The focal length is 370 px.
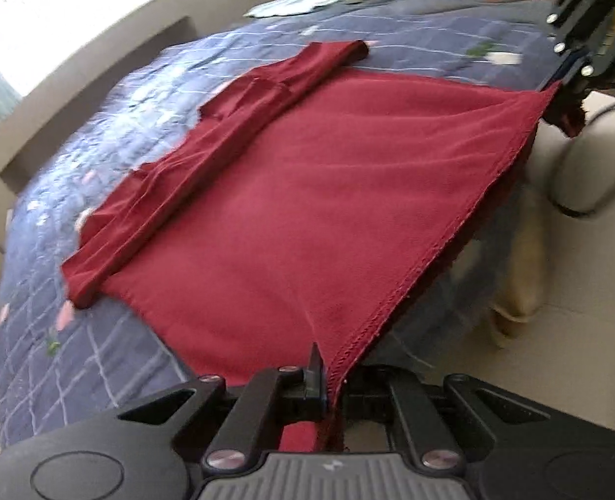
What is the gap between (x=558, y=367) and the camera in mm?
164

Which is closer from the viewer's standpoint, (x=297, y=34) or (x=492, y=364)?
(x=492, y=364)

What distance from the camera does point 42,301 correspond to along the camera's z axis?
0.448 meters

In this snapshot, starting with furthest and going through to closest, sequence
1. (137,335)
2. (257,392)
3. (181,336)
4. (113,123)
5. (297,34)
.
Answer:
(113,123) → (297,34) → (137,335) → (181,336) → (257,392)

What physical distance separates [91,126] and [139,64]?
87.1 cm

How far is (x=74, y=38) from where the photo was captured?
5.731 ft

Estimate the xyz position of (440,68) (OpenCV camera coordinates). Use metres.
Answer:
(0.153, -0.217, 0.376)

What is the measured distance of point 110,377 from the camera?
284 mm

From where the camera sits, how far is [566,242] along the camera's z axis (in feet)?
0.676

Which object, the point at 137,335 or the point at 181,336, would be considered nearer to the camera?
the point at 181,336

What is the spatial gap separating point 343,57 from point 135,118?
67.6cm

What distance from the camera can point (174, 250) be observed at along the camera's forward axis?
0.343m

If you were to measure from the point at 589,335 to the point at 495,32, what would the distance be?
1.452 ft

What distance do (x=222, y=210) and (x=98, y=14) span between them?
2.482 m

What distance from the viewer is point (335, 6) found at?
3.183ft

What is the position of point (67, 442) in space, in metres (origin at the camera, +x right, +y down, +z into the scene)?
(-0.050, 0.038, 0.055)

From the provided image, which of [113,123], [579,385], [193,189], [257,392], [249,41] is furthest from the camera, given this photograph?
[113,123]

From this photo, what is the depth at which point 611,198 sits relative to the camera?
0.208 m

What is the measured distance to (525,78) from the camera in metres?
0.318

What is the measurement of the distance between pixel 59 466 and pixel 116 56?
2.126m

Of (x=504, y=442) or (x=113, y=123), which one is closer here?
(x=504, y=442)

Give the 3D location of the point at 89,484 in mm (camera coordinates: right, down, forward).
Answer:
(-39, 40, 45)

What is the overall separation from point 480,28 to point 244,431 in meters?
0.566
